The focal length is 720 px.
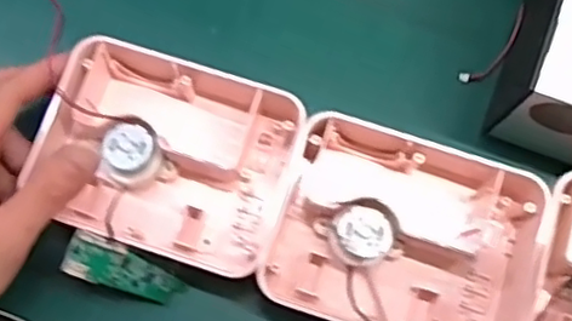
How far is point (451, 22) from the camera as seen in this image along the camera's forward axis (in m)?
0.423

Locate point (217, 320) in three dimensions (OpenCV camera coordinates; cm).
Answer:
(-3.7, 8.6, 38.9)

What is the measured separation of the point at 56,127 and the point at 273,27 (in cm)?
14.6

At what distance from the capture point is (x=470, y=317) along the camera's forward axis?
0.383 m

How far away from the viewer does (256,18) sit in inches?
17.18

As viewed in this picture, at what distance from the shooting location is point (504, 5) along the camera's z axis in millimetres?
416

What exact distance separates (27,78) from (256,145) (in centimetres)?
12.6

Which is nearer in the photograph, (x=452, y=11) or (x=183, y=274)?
(x=183, y=274)

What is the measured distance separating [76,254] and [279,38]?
7.04 inches

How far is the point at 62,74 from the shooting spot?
36.5 cm

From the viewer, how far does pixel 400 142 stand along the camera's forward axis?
369 millimetres

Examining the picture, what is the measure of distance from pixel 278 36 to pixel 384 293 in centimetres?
16.5

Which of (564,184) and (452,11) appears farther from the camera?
(452,11)

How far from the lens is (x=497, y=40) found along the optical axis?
414mm

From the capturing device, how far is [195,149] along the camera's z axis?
1.305 feet

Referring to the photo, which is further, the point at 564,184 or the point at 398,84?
the point at 398,84

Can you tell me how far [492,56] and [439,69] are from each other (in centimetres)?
3.0

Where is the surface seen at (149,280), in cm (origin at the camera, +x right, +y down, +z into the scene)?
(-7.1, 6.2, 37.3)

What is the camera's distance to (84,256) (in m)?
0.350

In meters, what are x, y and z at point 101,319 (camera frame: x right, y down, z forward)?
(-0.096, 0.082, 0.372)

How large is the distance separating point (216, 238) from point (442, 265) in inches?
4.72
